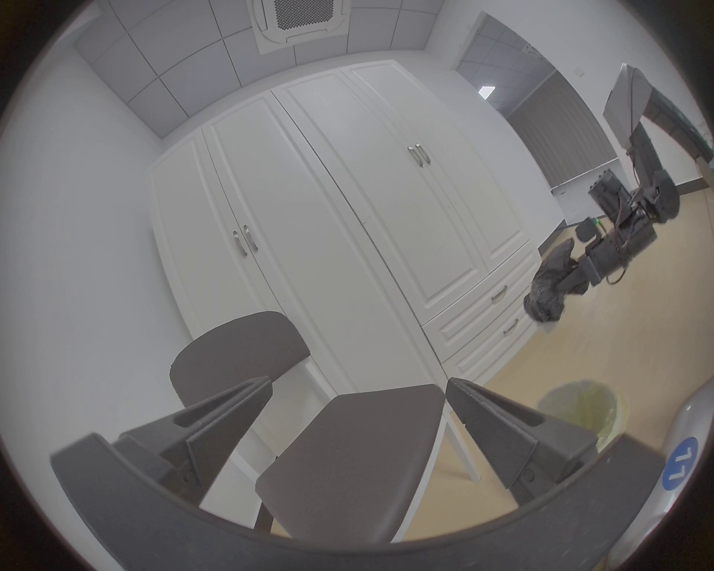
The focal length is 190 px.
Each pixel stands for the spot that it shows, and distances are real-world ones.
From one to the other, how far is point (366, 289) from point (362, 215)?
0.900ft

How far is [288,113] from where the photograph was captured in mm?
666

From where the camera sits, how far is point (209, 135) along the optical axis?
24.58 inches

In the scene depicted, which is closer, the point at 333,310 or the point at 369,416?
the point at 369,416

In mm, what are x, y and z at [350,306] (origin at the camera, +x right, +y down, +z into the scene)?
(-20, 70, 678)

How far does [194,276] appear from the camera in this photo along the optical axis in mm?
615

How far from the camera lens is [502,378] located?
2.288ft

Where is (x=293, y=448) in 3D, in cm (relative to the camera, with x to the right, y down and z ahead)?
(-15.9, 40.9, 38.3)

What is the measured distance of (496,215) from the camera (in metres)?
0.761

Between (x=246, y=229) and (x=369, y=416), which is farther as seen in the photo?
(x=246, y=229)

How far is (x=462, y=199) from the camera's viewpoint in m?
0.742

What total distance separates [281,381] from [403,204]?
81.6 centimetres

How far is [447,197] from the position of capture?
2.406ft

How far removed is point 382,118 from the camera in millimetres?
712

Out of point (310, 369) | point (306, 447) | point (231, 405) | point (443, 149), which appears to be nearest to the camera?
point (231, 405)

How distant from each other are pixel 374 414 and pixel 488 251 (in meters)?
0.790

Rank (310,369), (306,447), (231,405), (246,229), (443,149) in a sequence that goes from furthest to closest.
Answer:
1. (443,149)
2. (246,229)
3. (310,369)
4. (306,447)
5. (231,405)

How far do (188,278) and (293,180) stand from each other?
0.565 meters

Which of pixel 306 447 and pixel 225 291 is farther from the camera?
pixel 225 291

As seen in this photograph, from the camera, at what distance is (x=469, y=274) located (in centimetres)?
73.3

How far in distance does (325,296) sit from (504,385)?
858 millimetres

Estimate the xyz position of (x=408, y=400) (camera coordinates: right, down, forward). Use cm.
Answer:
(11.3, 24.8, 37.5)

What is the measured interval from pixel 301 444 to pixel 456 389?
504 mm
